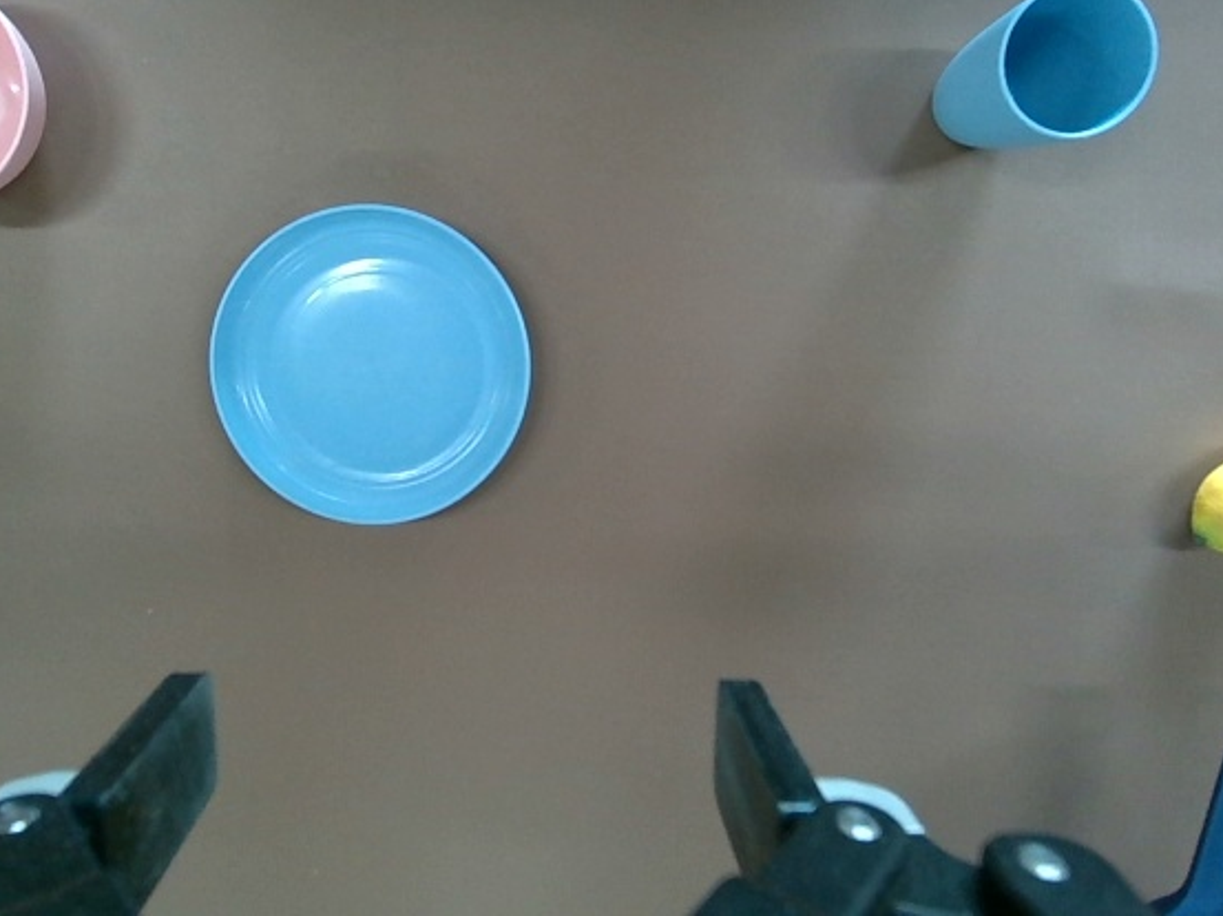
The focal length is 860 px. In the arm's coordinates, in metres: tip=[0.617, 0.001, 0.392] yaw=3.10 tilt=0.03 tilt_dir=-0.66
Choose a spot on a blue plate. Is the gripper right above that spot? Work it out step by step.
Blue plate: pixel (370, 341)
Spot straight below the gripper: (523, 421)
Gap right in the picture ≈ -0.096 m
Gap up in the picture ≈ 0.053 m
Picture right, in the arm's axes = (cos(yaw), sin(yaw)) = (cos(3.10), sin(3.10)) = (-0.999, 0.042)
Picture up, in the arm's axes = (-sin(yaw), cos(yaw)) = (-0.042, -0.999)
Move = gap right * picture right + gap up * picture up = -0.096 * (-0.999, 0.042) + 0.053 * (-0.042, -0.999) = (0.094, -0.057) m
New position = tip + move = (0.617, 0.001) + (0.094, -0.057) = (0.711, -0.056) m
Distance to move = sqrt(0.094^2 + (-0.057)^2) = 0.110 m
Lined up (within 0.02 m)? 0.110 >= 0.02, so no
